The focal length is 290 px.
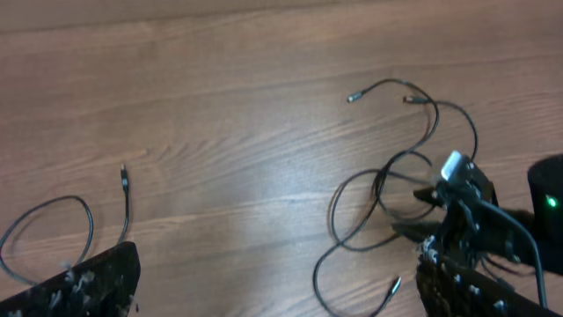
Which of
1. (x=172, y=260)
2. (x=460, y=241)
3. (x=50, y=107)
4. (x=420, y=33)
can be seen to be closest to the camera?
(x=460, y=241)

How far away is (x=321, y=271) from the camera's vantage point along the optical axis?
47.9 centimetres

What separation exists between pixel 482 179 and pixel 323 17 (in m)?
0.431

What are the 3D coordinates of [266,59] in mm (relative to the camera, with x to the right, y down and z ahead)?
(-30, -192, 553)

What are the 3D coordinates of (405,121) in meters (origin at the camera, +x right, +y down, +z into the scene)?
(0.239, -0.072, 0.552)

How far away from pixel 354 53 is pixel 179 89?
0.350 metres

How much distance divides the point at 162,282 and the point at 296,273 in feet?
0.710

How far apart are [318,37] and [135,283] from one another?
22.54 inches

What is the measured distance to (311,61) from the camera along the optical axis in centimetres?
56.1

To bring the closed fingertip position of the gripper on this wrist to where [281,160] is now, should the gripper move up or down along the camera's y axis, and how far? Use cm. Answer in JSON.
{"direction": "up", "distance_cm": 3.1}

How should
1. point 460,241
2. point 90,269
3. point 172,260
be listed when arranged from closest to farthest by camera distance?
point 90,269 → point 460,241 → point 172,260

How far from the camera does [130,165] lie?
0.486 metres

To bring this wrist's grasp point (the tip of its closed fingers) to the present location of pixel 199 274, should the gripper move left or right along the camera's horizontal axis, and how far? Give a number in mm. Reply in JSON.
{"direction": "left", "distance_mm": 133}

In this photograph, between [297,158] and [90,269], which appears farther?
[297,158]

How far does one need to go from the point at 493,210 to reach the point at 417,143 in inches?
9.83

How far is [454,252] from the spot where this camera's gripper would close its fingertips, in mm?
314

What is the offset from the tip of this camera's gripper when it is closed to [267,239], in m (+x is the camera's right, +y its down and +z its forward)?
(-0.024, 0.102, 0.386)

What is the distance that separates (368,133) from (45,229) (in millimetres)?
571

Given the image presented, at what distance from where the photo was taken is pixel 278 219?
490mm

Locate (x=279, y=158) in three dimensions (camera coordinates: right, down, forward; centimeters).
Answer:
(-0.6, -0.2, 51.3)

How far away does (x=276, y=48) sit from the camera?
56.0cm

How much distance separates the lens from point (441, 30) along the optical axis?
23.86 inches

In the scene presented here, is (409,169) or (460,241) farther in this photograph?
(409,169)

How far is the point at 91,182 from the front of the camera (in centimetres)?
47.4

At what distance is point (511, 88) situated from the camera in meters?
0.591

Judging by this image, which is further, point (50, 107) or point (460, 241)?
point (50, 107)

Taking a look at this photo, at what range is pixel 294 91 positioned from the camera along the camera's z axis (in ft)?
1.785
